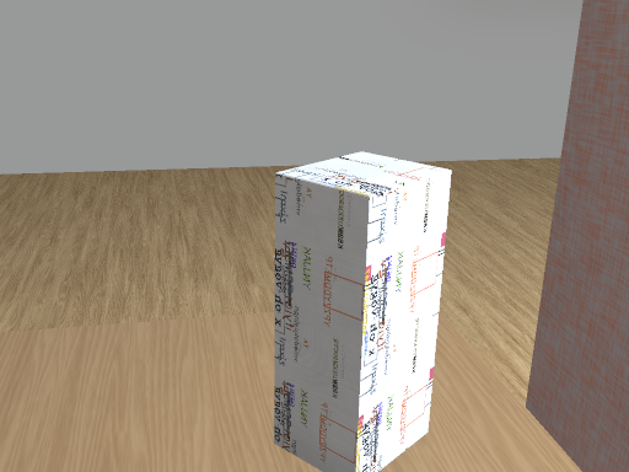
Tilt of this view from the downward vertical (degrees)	71
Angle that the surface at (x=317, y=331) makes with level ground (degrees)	90
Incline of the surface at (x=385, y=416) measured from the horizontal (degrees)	90
